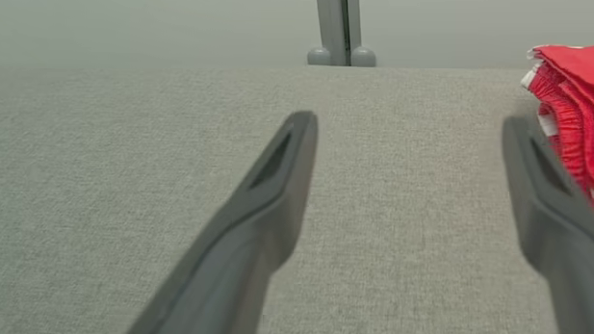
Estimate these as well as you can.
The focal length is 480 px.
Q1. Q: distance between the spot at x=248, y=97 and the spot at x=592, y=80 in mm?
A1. 270 mm

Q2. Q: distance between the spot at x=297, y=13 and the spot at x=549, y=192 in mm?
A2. 674 mm

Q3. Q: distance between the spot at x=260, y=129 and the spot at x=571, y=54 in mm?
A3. 231 mm

